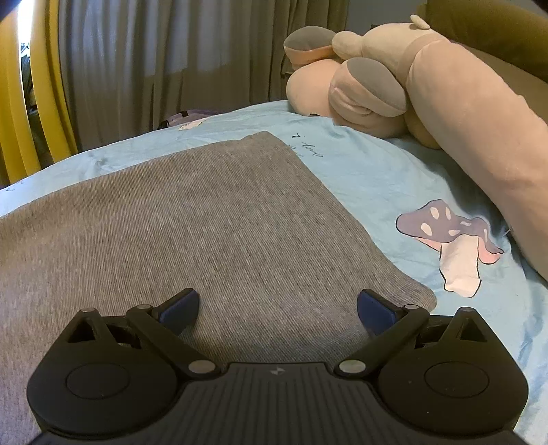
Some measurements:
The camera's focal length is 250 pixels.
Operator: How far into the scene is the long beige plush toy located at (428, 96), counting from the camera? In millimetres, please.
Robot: 252 mm
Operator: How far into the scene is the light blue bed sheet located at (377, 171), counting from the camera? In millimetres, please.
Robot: 292 mm
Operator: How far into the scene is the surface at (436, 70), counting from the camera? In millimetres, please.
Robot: 227 mm
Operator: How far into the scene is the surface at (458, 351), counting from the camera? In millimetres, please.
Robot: 54 mm
